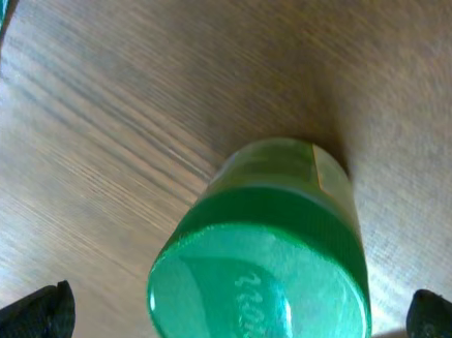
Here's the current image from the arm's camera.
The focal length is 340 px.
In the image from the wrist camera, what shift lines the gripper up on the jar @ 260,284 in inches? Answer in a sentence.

Depth aside, aligning with the jar @ 260,284 needs a move of 0.3 inches right and 0.4 inches up.

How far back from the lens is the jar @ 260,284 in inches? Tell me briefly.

From the lens, the jar @ 260,284 is about 3.5 inches away.

